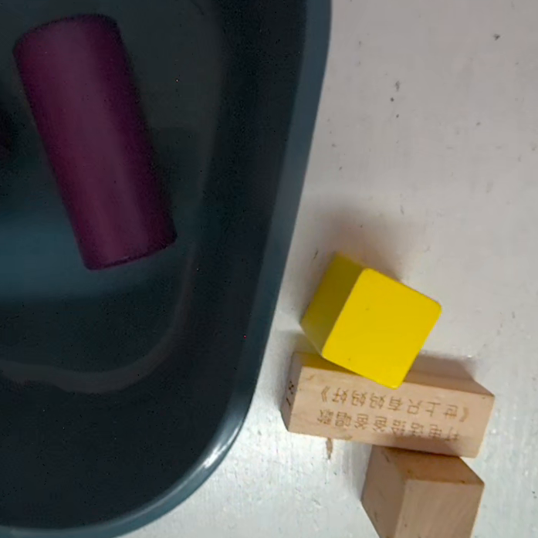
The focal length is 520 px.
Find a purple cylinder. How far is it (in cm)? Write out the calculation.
Location: (69, 55)
Opposite edges: (46, 154), (144, 126)
Size in pixels = sqrt((144 - 46)^2 + (154 - 126)^2) = 102 px
Real size: about 2.8 cm
Depth = focal length * real size / size in pixels = 520 * 2.8 / 102 = 14.3 cm
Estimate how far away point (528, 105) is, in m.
0.178
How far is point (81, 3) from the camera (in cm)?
15.7
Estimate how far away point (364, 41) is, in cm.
16.8
